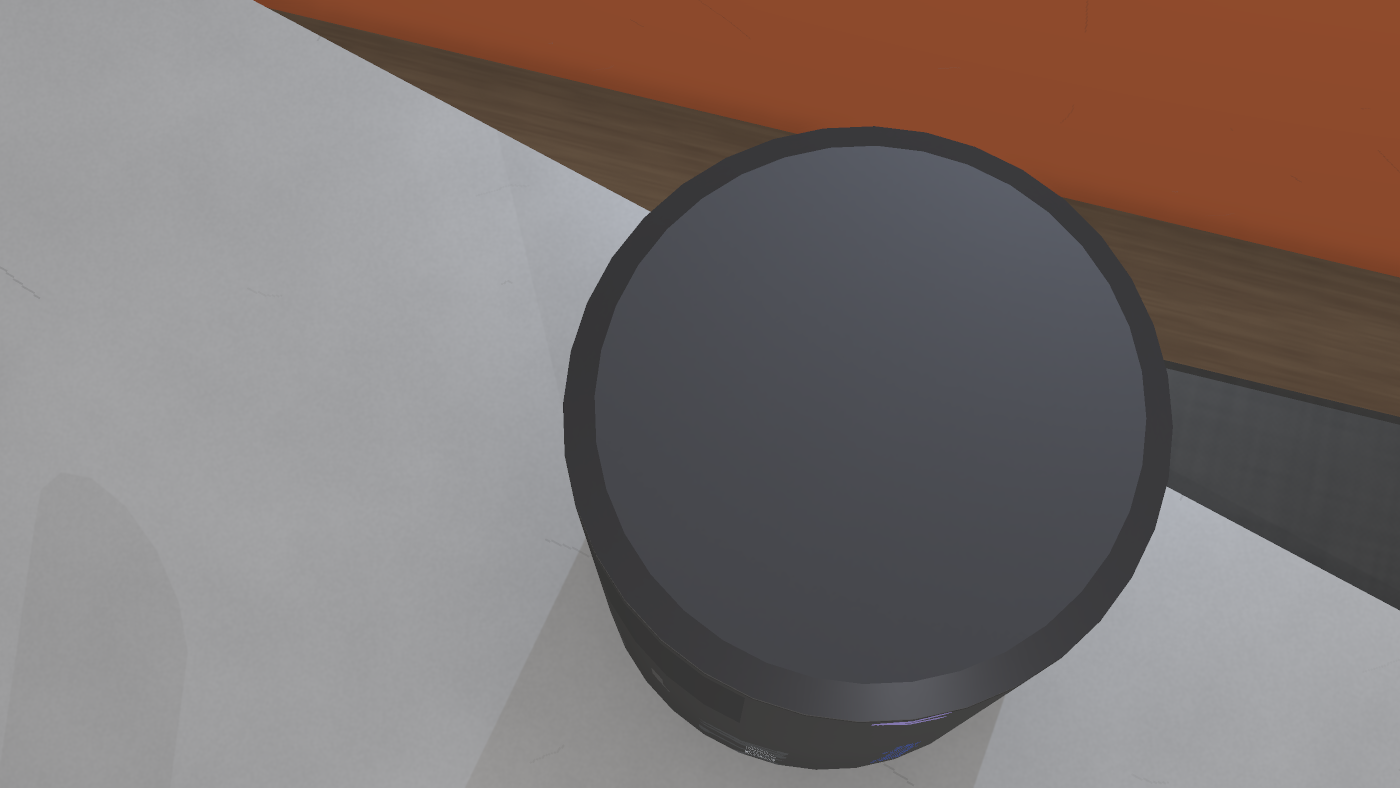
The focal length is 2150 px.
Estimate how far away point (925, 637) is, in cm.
25.1
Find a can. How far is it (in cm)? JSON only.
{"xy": [861, 441], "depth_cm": 25.6}
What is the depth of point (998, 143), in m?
1.180
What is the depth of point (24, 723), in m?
0.358
